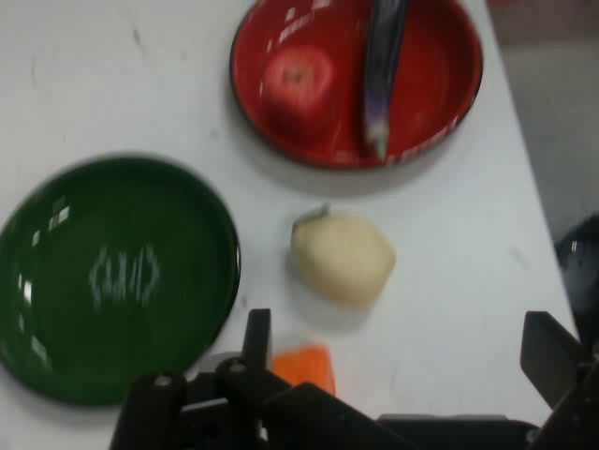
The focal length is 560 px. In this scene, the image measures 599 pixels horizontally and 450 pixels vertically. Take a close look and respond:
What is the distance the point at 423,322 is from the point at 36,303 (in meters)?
0.337

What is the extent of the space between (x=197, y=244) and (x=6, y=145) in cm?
23.5

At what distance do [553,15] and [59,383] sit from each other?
1313 millimetres

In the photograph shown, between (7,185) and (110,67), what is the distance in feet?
0.527

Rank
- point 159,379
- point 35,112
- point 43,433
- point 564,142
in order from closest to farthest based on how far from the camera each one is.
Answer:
1. point 159,379
2. point 43,433
3. point 35,112
4. point 564,142

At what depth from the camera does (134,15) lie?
0.629 m

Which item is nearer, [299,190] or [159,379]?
[159,379]

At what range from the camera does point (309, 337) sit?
1.589 feet

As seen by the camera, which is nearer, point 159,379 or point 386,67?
point 159,379

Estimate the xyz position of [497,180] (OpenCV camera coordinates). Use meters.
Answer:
(0.183, -0.041, 0.527)

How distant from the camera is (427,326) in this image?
0.481 m

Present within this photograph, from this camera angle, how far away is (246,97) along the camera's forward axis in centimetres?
54.7

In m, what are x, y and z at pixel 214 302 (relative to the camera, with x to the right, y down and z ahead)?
(-0.074, 0.068, 0.493)

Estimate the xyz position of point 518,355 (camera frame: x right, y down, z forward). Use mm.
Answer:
(178, 107, 466)

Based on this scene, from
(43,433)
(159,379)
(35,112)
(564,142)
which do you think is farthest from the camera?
(564,142)

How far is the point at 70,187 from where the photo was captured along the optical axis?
529mm

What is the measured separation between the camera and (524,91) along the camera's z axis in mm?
1253

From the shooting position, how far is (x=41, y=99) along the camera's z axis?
0.597 metres

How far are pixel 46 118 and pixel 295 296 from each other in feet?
1.056

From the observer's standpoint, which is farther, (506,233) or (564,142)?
(564,142)

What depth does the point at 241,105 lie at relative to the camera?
53.6 centimetres

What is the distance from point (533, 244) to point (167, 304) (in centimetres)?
32.6

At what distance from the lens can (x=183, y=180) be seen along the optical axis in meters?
0.530
